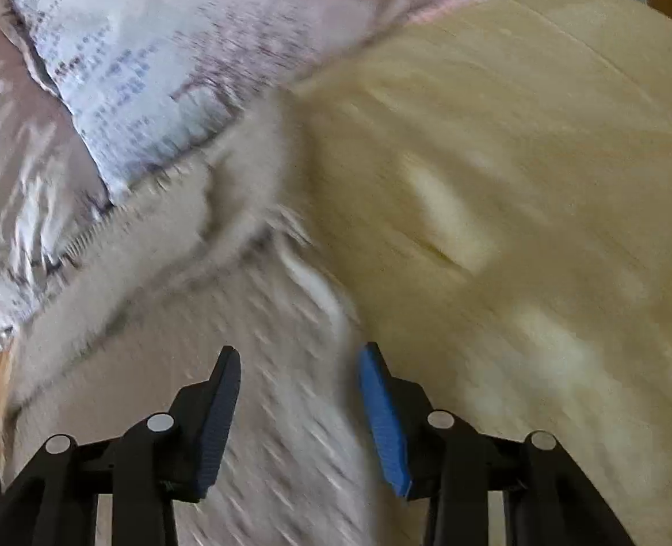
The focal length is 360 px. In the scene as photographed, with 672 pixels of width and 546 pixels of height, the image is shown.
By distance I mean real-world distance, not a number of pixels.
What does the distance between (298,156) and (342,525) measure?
18.9cm

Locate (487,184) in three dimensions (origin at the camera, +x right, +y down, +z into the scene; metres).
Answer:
(0.069, -0.040, 0.148)

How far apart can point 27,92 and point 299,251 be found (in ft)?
1.357

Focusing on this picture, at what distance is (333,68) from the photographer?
10.35 inches

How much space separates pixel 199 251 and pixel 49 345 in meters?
0.172

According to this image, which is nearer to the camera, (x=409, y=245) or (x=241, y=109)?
(x=409, y=245)

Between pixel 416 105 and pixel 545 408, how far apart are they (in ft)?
0.573

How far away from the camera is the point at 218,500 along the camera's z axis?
130mm

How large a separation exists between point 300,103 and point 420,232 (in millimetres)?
169

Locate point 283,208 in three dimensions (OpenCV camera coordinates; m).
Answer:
(-0.026, -0.032, 0.170)

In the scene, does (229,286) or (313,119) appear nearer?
(229,286)

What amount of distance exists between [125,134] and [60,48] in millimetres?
141

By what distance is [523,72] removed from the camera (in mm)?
167

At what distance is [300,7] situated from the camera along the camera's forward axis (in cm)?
22.1

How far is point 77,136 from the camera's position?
1.024 ft

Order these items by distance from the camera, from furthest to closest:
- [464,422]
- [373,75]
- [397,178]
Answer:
1. [373,75]
2. [397,178]
3. [464,422]

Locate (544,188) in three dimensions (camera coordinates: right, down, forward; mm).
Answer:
(92, -36, 133)

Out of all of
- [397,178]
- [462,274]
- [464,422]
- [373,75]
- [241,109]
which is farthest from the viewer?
[241,109]

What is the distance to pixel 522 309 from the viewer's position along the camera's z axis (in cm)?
11.5

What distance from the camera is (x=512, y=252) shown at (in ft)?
0.419

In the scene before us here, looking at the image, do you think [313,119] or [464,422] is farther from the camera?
[313,119]

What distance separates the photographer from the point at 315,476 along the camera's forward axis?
0.394 ft

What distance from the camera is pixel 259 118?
0.236m
